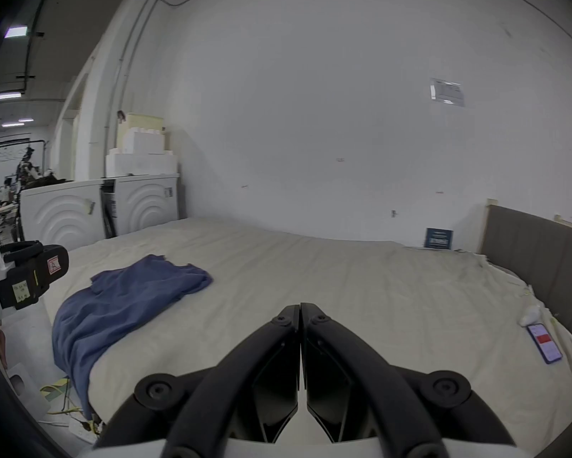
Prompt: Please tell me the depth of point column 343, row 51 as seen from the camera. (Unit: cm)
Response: I'd estimate 90.8 centimetres.

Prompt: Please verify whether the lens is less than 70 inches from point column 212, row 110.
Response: yes

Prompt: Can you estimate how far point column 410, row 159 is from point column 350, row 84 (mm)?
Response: Roughly 576 millimetres.

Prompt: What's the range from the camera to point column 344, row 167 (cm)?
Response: Approximately 110.2 centimetres.

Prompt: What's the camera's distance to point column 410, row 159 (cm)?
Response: Looks like 94.7 centimetres.

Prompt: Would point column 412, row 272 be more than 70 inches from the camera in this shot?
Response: no

